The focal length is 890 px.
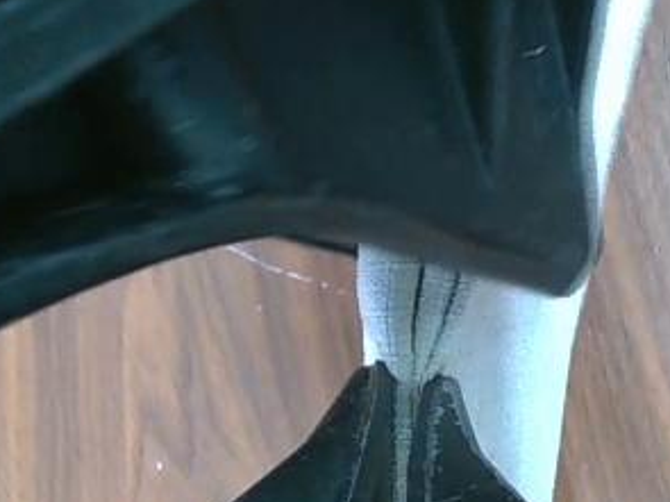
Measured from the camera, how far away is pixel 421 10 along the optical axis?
9.6 centimetres

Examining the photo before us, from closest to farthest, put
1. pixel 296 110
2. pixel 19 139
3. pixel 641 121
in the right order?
1. pixel 19 139
2. pixel 296 110
3. pixel 641 121

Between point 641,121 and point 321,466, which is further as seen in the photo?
point 641,121

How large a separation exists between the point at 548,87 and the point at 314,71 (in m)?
0.043

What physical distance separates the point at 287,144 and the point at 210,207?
1.4 cm

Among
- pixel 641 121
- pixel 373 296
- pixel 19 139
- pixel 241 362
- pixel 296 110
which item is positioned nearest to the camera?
pixel 19 139

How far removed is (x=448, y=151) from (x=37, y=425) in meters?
0.213

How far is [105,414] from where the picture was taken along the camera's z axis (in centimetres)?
27.2

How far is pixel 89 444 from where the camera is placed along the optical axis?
273 mm

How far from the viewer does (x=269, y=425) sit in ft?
0.833

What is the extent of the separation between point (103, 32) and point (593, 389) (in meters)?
0.194

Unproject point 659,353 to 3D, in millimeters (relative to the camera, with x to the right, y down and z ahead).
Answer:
(84, 26, 219)

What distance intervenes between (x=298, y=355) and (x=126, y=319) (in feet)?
0.180

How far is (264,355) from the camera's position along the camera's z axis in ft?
0.838

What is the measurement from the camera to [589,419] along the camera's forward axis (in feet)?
0.735

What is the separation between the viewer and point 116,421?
0.270m

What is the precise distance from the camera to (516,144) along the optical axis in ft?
0.372

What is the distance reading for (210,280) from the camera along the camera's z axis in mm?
262

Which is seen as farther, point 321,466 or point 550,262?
point 550,262

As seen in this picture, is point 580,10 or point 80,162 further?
point 580,10

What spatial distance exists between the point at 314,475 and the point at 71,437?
0.636 ft

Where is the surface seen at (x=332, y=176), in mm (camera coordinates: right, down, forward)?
(0, -7, 85)

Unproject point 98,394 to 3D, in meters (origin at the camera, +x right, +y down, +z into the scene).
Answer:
(-0.069, 0.042, 0.273)
